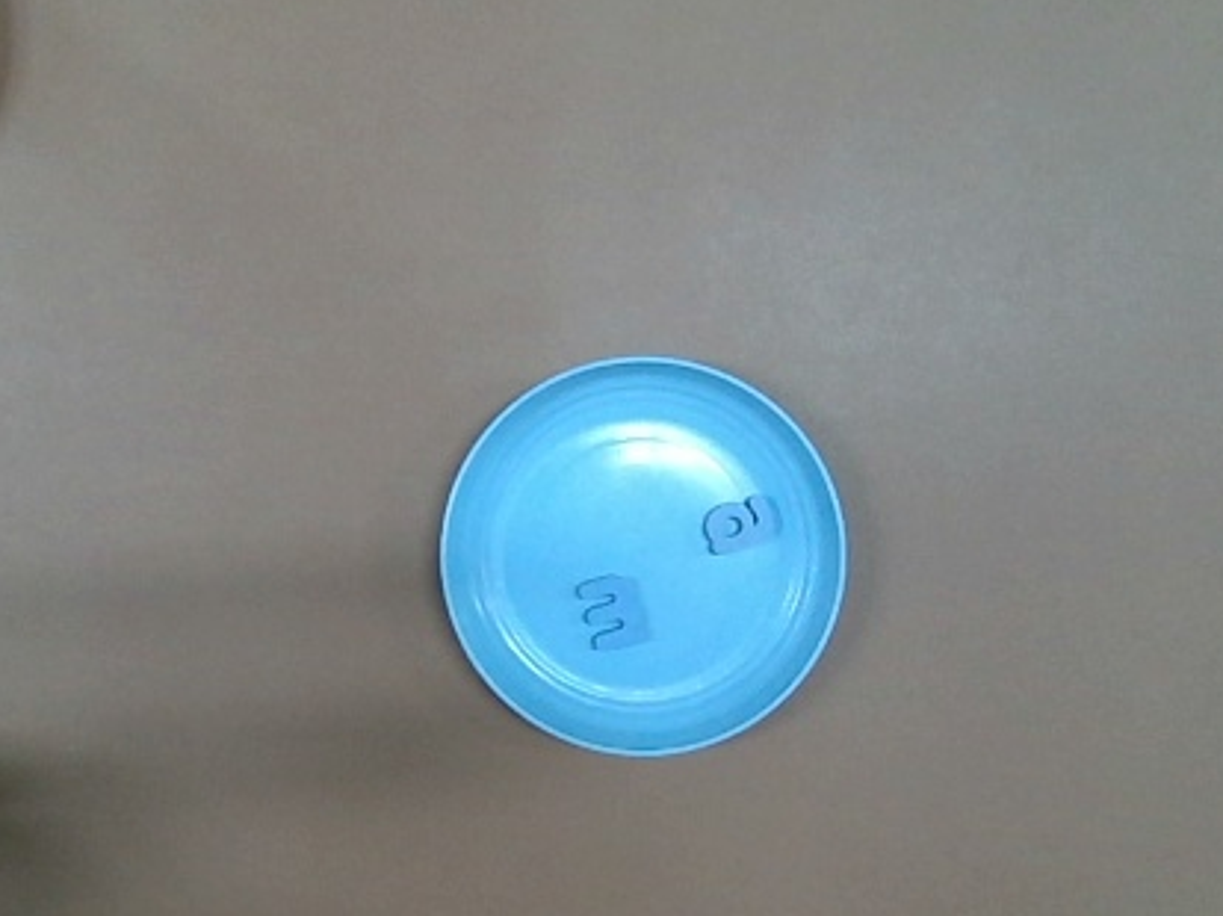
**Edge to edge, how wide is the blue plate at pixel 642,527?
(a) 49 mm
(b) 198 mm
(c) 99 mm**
b

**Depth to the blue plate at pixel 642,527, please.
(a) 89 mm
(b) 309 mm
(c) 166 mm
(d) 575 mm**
d

